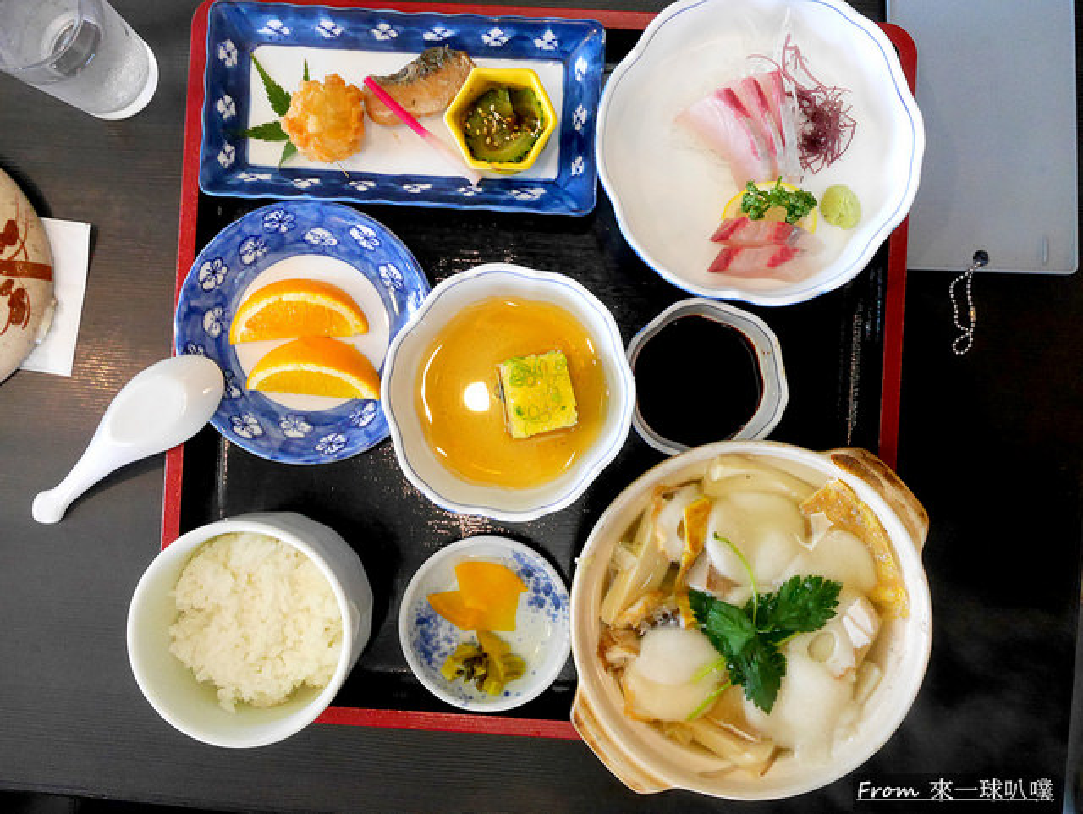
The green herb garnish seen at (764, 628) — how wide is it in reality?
2.6 inches
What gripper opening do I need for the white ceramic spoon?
1.6 inches
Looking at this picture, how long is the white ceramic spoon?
5.2 inches
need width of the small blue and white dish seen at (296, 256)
6.1 inches
